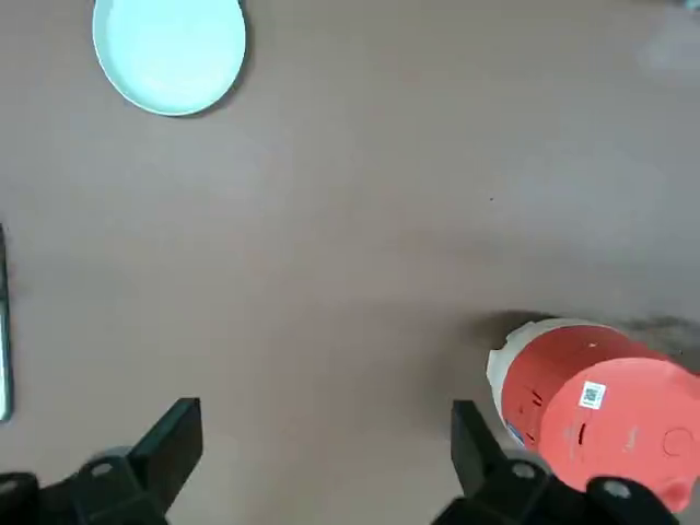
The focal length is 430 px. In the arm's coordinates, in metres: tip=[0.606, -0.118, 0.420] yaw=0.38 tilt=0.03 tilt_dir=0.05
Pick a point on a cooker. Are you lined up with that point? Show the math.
Cooker: pixel (596, 406)
Going straight down, the gripper lands at: (343, 263)
Error right in the picture ≈ 0.252 m
Error up in the picture ≈ -0.122 m
Picture right, in the arm's axes = (cos(yaw), sin(yaw)) = (cos(0.38), sin(0.38)) = (0.929, 0.371)
Picture up, in the arm's axes = (-sin(yaw), cos(yaw)) = (-0.371, 0.929)
Move = error right × picture right + error up × picture up = 0.252 × (0.929, 0.371) + (-0.122) × (-0.371, 0.929) = (0.279, -0.020) m
Goal = tip + move = (0.606, -0.118) + (0.279, -0.020) = (0.885, -0.138) m
Distance to move = √(0.279² + (-0.020)²) = 0.280 m
Lined up (within 0.02 m)? 0.280 ≥ 0.02, so no
